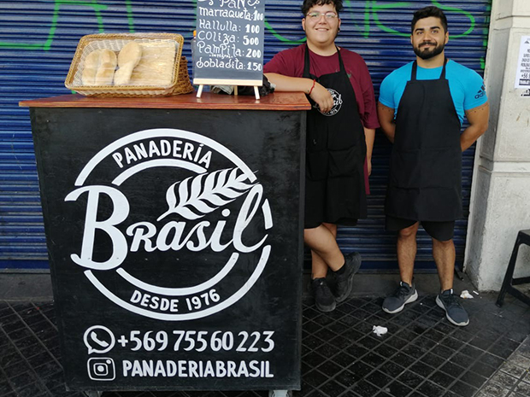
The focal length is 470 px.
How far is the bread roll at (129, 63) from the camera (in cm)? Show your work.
Opposite edges: (136, 42), (115, 85)
True size ≈ 26.2 cm
Size in the image = √((136 − 115)² + (85 − 42)²) = 48 px
Depth = focal length × true size ÷ size in the image = 470 × 26.2 ÷ 48 = 256.5 cm
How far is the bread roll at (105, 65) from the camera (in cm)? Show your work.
Opposite edges: (109, 49), (102, 86)
True size ≈ 20.1 cm
Size in the image = √((109 − 102)² + (86 − 49)²) = 38 px
Depth = focal length × true size ÷ size in the image = 470 × 20.1 ÷ 38 = 248.6 cm
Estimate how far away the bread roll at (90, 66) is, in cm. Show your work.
Opposite edges: (93, 50), (87, 86)
True size ≈ 19.5 cm
Size in the image = √((93 − 87)² + (86 − 50)²) = 36 px
Depth = focal length × true size ÷ size in the image = 470 × 19.5 ÷ 36 = 254.6 cm
